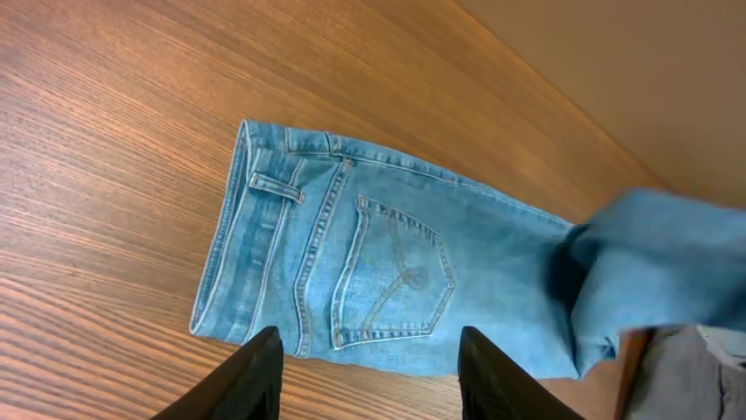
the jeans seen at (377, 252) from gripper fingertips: 28.0 centimetres
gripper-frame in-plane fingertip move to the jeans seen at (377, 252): right by 0.3 centimetres / down by 13.0 centimetres
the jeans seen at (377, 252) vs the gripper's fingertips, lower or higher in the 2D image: higher
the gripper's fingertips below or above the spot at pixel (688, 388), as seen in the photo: above
